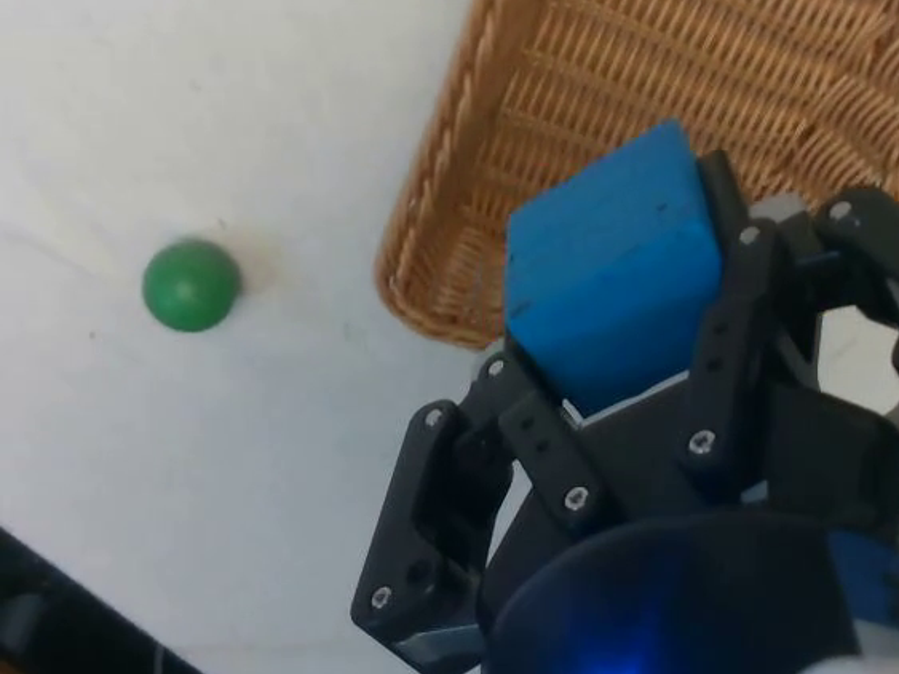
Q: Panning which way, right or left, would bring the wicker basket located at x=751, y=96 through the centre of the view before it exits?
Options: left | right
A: right
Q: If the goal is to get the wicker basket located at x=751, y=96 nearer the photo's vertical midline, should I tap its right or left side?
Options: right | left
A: right
